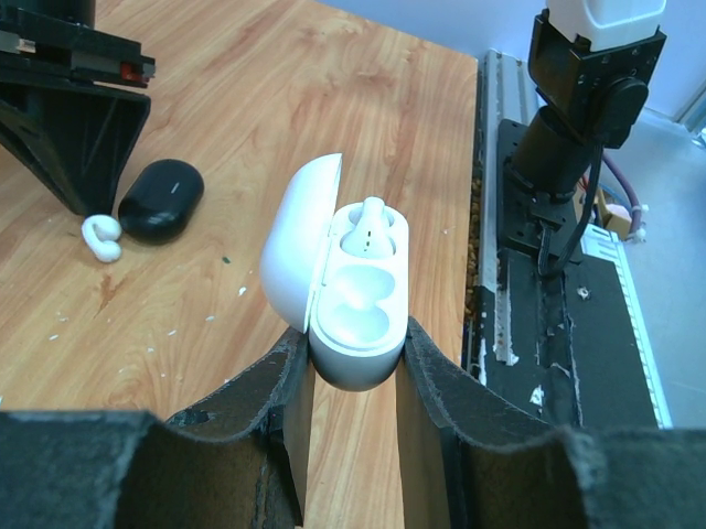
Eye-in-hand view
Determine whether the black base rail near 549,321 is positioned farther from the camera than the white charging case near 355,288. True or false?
True
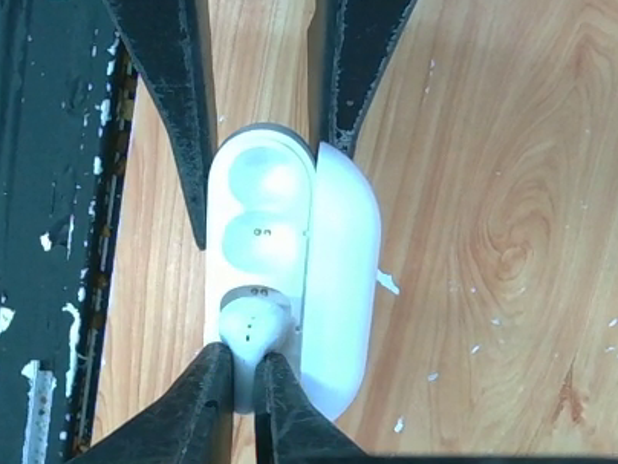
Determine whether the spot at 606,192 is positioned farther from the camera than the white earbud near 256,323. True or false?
True
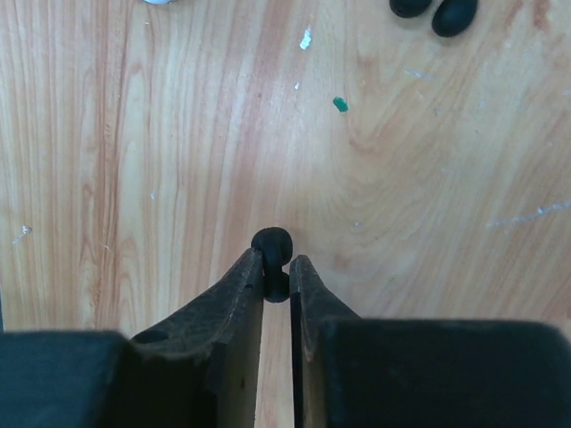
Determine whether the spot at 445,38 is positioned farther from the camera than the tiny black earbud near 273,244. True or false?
False
